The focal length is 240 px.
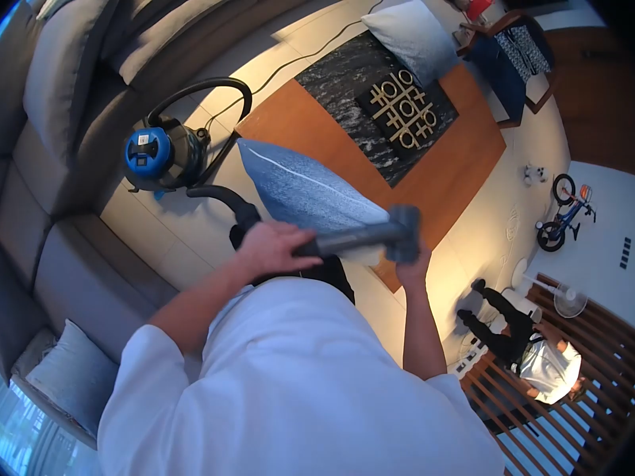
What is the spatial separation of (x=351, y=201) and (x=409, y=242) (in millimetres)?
150

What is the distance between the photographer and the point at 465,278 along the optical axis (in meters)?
1.883

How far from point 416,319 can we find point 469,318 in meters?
2.060

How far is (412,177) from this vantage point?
3.276 ft

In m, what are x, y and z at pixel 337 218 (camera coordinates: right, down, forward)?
(0.043, -0.043, 0.529)

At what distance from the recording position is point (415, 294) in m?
0.450

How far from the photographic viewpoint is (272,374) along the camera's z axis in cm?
20.4

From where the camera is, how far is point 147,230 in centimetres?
113.9

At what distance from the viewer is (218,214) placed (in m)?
1.206

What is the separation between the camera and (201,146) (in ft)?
3.332

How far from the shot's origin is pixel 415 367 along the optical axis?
38.2cm

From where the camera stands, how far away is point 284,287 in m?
0.383

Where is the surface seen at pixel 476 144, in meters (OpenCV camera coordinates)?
(0.848, -0.495, 1.022)

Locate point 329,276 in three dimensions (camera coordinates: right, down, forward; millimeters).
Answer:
(33, 105, 660)

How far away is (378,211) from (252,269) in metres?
0.271

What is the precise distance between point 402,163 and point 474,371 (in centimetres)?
265.1
